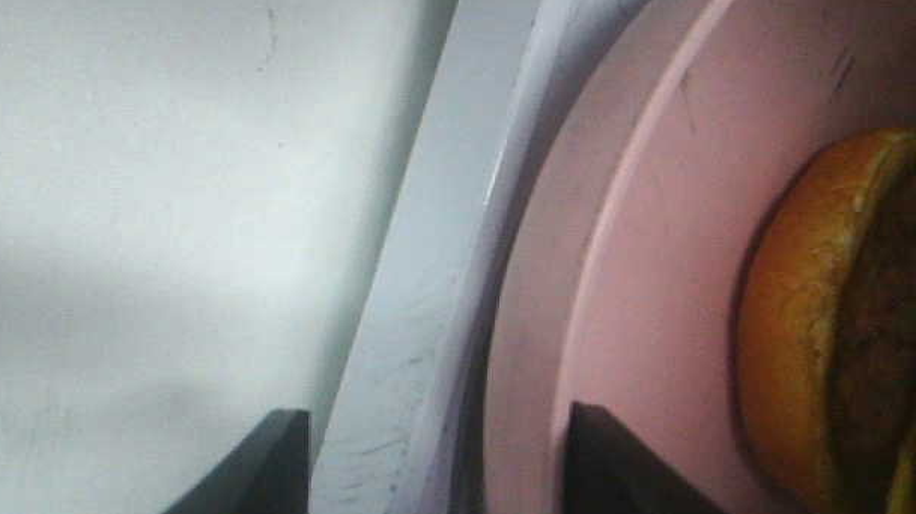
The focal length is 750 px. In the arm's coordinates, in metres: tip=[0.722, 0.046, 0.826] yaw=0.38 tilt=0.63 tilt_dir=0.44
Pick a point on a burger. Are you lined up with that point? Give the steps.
Burger: at (828, 310)
Spot straight below the gripper: (248, 320)
Error right in the image ~ 0.107 m
Error up in the image ~ 0.005 m
Image right, in the arm's axes = (cos(yaw), sin(yaw)) = (cos(0.38), sin(0.38)) = (0.929, 0.371)
Image up, in the arm's axes = (-sin(yaw), cos(yaw)) = (-0.371, 0.929)
Move = error right * image right + error up * image up = 0.107 * (0.929, 0.371) + 0.005 * (-0.371, 0.929) = (0.098, 0.044) m
Goal = tip + move = (0.722, 0.046) + (0.098, 0.044) = (0.820, 0.090) m
Length of the move = sqrt(0.098**2 + 0.044**2) = 0.107 m
Lined up (within 0.02 m)? 0.107 >= 0.02, so no
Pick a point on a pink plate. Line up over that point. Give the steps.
Pink plate: at (773, 51)
Spot straight below the gripper: (248, 320)
Error right in the image ~ 0.112 m
Error up in the image ~ 0.061 m
Image right, in the arm's axes = (cos(yaw), sin(yaw)) = (cos(0.38), sin(0.38)) = (0.929, 0.371)
Image up, in the arm's axes = (-sin(yaw), cos(yaw)) = (-0.371, 0.929)
Move = error right * image right + error up * image up = 0.112 * (0.929, 0.371) + 0.061 * (-0.371, 0.929) = (0.081, 0.098) m
Goal = tip + move = (0.722, 0.046) + (0.081, 0.098) = (0.803, 0.144) m
Length of the move = sqrt(0.081**2 + 0.098**2) = 0.127 m
Lined up before the move (within 0.02 m)? 0.127 >= 0.02, so no
